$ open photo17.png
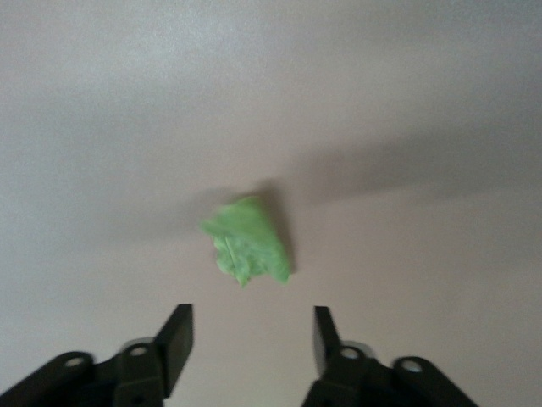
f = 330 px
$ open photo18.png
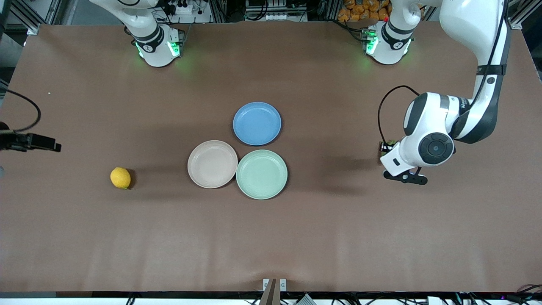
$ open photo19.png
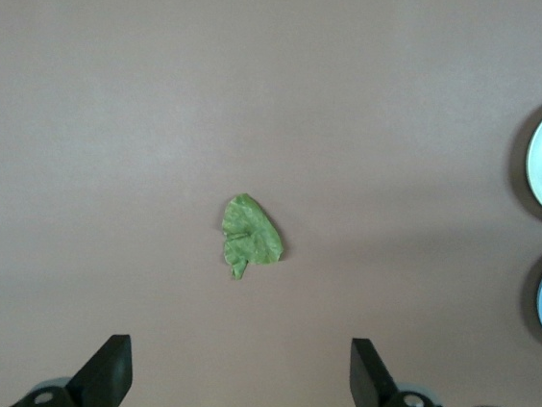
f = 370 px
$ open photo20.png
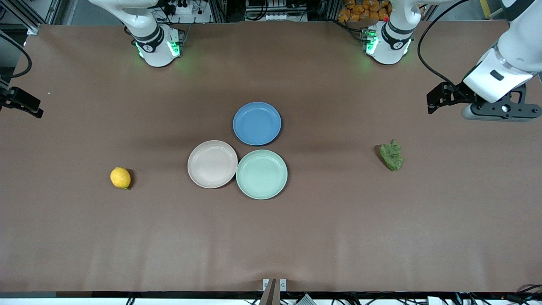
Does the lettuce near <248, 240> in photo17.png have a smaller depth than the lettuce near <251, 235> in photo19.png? yep
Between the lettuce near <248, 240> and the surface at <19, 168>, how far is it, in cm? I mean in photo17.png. 22.5
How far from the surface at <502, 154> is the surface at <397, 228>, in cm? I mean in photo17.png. 9.7
